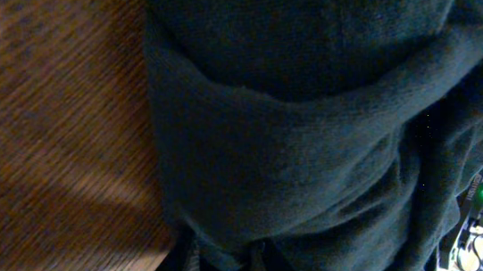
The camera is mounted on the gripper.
Question: Which way to the fabric at [329, 95] from the tool tip, left or right?
Answer: right

Question: Find how much the fabric at [329, 95] is above or below the end effector axis, per the wrist camera.
Answer: 5.2 cm up

